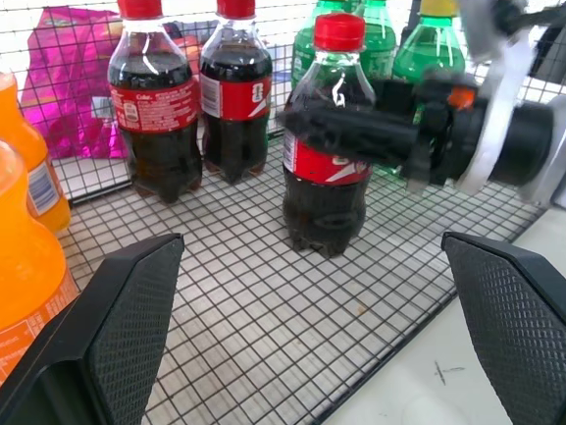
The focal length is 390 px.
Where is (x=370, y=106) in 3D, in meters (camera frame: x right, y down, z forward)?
(0.051, -0.063, 0.228)

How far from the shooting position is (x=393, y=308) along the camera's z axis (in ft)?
0.814

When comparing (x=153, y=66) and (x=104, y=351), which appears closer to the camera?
(x=104, y=351)

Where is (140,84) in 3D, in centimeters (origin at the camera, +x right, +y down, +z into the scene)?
(-9.8, -8.8, 26.3)

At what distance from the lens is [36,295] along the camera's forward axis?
6.16 inches

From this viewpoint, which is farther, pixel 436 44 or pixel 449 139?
pixel 436 44

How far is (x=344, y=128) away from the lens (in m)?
0.206

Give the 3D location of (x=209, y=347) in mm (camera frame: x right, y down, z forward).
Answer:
(-42, 77, 220)

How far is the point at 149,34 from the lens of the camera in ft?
0.861

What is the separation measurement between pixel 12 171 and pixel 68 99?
0.899ft

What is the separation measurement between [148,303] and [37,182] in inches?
8.51

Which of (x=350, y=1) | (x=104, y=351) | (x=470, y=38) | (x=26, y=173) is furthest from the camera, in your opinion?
(x=350, y=1)

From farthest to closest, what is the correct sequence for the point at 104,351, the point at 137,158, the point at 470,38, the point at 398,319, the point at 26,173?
the point at 137,158, the point at 398,319, the point at 470,38, the point at 26,173, the point at 104,351

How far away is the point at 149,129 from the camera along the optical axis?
278mm

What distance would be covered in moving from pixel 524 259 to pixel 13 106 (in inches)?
10.80

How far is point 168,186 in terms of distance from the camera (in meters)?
0.312

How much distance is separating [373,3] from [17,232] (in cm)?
32.8

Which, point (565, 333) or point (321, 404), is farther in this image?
point (321, 404)

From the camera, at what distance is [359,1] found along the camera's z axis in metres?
0.352

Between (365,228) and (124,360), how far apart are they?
0.264 m

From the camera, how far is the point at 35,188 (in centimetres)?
24.5

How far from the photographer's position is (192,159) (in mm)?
315
